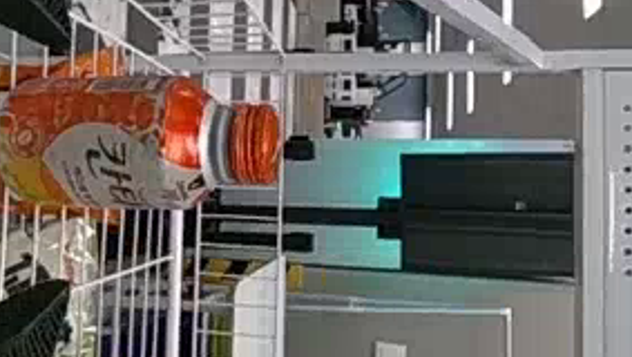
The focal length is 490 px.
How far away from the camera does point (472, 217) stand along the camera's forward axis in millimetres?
1289

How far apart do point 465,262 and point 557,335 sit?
89.2cm

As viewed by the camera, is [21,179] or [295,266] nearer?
[21,179]

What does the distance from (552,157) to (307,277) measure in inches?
44.16

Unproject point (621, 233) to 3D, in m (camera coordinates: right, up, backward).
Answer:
(0.237, -0.042, -0.407)

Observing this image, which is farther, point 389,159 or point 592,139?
point 389,159

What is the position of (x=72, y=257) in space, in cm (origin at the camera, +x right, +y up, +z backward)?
(-22.6, -7.4, -42.7)

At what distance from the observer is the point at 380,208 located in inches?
51.10

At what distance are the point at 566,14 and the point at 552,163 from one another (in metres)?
3.464

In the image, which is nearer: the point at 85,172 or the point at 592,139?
the point at 85,172

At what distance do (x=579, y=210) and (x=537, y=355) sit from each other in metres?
1.797

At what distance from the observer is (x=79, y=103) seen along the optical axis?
0.201 metres

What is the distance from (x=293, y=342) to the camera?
2083 mm

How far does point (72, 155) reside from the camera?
200 mm

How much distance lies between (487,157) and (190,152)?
4.094 feet

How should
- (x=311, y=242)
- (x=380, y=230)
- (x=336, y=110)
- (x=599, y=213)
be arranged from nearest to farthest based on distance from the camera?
1. (x=599, y=213)
2. (x=380, y=230)
3. (x=311, y=242)
4. (x=336, y=110)

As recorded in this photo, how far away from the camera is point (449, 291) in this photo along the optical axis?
2.013 metres

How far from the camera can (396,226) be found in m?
1.299

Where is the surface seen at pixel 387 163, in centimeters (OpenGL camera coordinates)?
(29.9, 6.4, -212.8)

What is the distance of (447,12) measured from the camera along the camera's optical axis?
0.291m

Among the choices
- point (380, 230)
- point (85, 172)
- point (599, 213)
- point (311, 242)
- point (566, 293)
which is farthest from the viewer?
point (566, 293)

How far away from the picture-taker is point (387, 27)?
8.356 meters

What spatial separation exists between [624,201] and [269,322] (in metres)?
1.104
